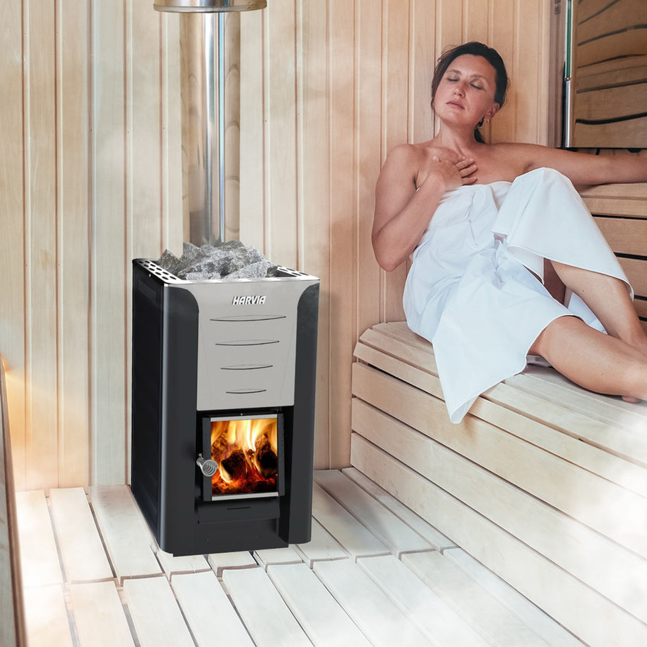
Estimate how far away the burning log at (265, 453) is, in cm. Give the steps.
Opposite edges: (258, 440), (272, 475)
True size ≈ 8.1 cm
Size in the image = sqrt((272 - 258)^2 + (475 - 440)^2) = 38 px
Focal length ≈ 840 px
Depth = focal length * true size / size in the image = 840 * 8.1 / 38 = 179.1 cm
